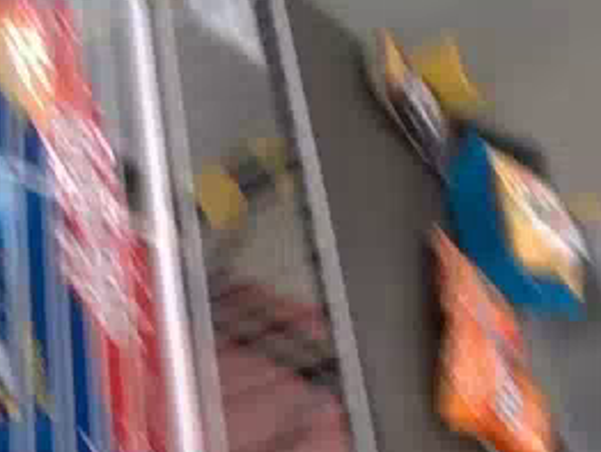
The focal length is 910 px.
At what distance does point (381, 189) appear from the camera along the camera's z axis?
1.296m

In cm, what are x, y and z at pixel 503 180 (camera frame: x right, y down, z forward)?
(30.5, -6.8, 144.5)

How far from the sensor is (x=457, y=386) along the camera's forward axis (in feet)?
3.755

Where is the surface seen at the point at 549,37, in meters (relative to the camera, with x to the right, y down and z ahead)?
(0.425, -0.325, 1.663)

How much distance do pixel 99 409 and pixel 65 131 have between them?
0.495 ft

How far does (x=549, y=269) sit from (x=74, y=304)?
1147 millimetres

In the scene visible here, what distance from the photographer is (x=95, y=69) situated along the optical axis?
20.78 inches

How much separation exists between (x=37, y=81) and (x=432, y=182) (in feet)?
3.367

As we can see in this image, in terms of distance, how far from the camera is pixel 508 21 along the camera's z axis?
5.477 ft

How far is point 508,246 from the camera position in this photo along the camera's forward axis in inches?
55.05

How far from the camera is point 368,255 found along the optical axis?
1.191 m

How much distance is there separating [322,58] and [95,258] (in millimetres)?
914

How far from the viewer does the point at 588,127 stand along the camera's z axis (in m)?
1.881

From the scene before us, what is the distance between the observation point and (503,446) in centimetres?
120.0

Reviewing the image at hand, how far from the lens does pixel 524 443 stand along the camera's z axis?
3.929 feet

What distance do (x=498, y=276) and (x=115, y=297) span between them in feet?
3.442

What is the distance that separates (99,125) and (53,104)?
0.102ft

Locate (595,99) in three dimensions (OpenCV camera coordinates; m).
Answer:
(0.549, -0.236, 1.813)
